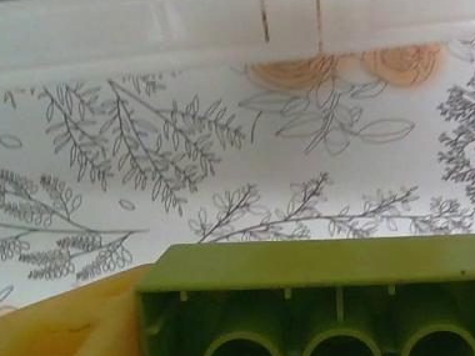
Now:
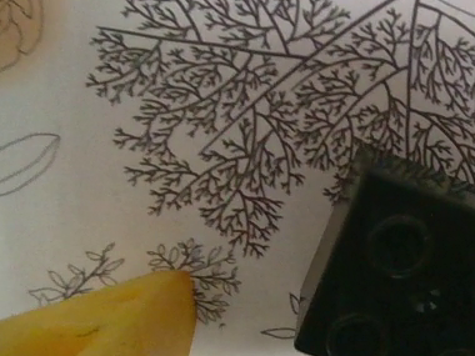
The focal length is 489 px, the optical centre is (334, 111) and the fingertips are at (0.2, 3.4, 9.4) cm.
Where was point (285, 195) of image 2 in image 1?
out of view
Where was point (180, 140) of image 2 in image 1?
[470, 149]
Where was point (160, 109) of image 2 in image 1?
[466, 131]
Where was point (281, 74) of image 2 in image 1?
out of view
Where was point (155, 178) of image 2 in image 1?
[451, 162]
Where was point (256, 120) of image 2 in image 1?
out of view
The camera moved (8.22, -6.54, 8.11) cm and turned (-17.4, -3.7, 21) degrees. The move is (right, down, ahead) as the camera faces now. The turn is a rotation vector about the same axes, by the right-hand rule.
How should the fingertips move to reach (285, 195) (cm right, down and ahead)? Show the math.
In image 1: out of view, so can't triangulate
Depth by eye ≈ 9.2 cm
Right of the camera = (x - centre x) × depth / focal length = (285 - 334) × 9.2 / 489 = -0.9 cm
Down from the camera = (y - centre y) × depth / focal length = (195 - 111) × 9.2 / 489 = 1.6 cm
From the fingertips = (right, down, depth) - fingertips = (-0.9, 1.6, 9.2) - (0.2, 3.4, 9.4) = (-1.1, -1.8, -0.2) cm
Between the fingers? maybe
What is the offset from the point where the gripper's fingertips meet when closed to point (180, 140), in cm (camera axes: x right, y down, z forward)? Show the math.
In image 1: (470, 149)
Lens distortion: small
With the camera's turn undone = (470, 149) rotated by (17.4, 3.7, -21) degrees = (487, -60)
Shift in x = 487 - 180 = 307 px
Pixels from centre = 487 - 334 = 153 px
Depth = (focal length × move right - pixels from centre × move ahead) / shift = (489 × 8.22 - 153 × 8.11) / 307 = (4019.58 - 1240.83) / 307 = 2778.75 / 307 = 9.1 cm
Right of the camera = (x - centre x) × depth / focal length = (180 - 334) × 9.1 / 489 = -2.9 cm
Down from the camera = (y - centre y) × depth / focal length = (140 - 111) × 9.1 / 489 = 0.5 cm
From the fingertips = (right, down, depth) - fingertips = (-2.9, 0.5, 9.1) - (0.2, 3.4, 9.4) = (-3.1, -2.9, -0.3) cm
Between the fingers? no
